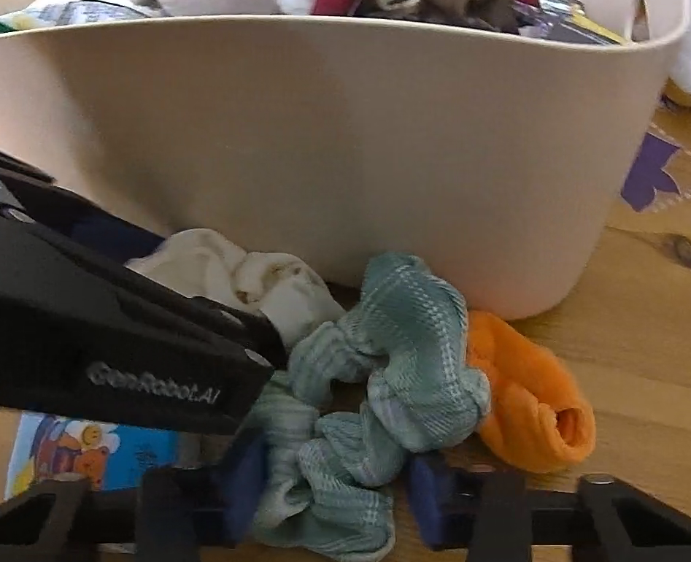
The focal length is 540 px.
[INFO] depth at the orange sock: 14 centimeters
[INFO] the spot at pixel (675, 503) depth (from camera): 14 centimeters
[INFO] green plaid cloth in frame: Yes
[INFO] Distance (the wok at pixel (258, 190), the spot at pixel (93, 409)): No wok visible
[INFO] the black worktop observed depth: Black worktop not found
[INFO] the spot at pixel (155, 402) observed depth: 9 centimeters
